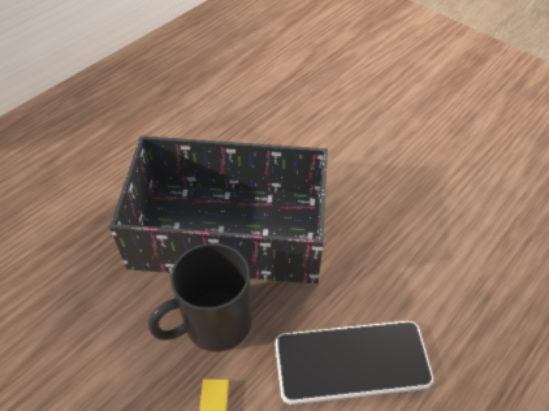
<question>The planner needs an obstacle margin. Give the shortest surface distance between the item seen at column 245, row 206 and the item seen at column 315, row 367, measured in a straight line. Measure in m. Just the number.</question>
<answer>0.058</answer>
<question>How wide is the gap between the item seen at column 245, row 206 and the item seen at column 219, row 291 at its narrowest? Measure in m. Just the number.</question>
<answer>0.019</answer>
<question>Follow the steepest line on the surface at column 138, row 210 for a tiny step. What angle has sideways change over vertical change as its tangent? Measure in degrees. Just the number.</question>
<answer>0</answer>
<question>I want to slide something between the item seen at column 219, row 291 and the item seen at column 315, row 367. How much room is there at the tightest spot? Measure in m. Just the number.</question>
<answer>0.030</answer>
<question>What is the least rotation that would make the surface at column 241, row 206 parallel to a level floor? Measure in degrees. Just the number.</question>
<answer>0</answer>
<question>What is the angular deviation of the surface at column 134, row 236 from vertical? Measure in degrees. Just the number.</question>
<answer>1</answer>
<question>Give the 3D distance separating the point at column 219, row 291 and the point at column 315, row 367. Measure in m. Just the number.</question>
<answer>0.133</answer>
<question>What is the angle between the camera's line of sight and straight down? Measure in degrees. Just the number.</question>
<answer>40</answer>
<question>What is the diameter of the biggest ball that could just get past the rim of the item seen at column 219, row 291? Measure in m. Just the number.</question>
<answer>0.068</answer>
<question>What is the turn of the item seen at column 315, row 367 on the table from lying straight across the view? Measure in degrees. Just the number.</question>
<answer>6</answer>
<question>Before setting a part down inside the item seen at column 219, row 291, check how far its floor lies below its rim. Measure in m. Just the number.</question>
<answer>0.086</answer>
